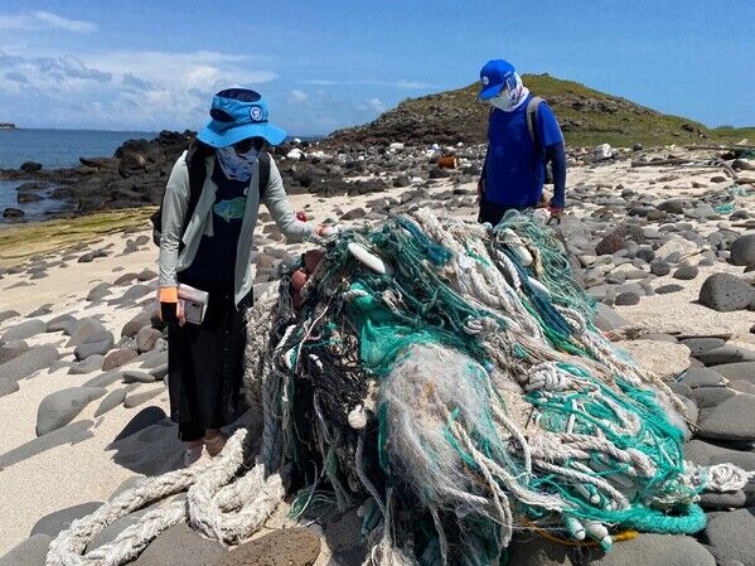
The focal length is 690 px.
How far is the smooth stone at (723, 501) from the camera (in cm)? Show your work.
Endpoints: (700, 502), (746, 499)
Physical size: about 18.6 cm
Size in the image = sqrt((746 - 700)^2 + (502 - 499)^2) = 46 px
Distance = focal length * physical size / size in the image = 690 * 18.6 / 46 = 279.0 cm
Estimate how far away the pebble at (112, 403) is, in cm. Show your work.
Endpoints: (94, 413), (128, 390)
Physical size: about 30.2 cm
Size in the image = sqrt((128 - 94)^2 + (413 - 390)^2) = 41 px
Distance = focal length * physical size / size in the image = 690 * 30.2 / 41 = 508.2 cm
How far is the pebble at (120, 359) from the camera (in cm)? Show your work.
Endpoints: (101, 367), (138, 353)
Physical size: about 34.3 cm
Size in the image = sqrt((138 - 101)^2 + (367 - 353)^2) = 40 px
Distance = focal length * physical size / size in the image = 690 * 34.3 / 40 = 591.7 cm
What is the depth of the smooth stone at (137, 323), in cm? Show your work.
Endpoints: (121, 337), (154, 311)
Physical size: about 41.0 cm
Size in the image = sqrt((154 - 121)^2 + (337 - 311)^2) = 42 px
Distance = focal length * physical size / size in the image = 690 * 41.0 / 42 = 673.6 cm
